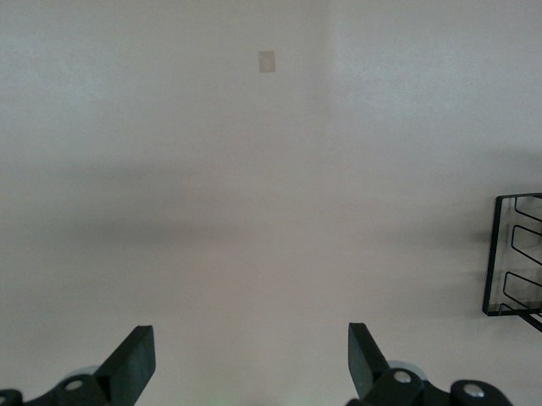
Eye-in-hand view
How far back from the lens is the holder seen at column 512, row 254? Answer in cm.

57.4 cm

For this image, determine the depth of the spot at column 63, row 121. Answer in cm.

49.6 cm

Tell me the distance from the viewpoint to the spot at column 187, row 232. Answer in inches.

21.5 in

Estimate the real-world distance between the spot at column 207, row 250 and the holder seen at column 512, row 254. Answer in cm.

53.4 cm

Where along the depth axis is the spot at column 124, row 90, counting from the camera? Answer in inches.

19.2 in

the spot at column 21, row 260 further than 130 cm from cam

nope

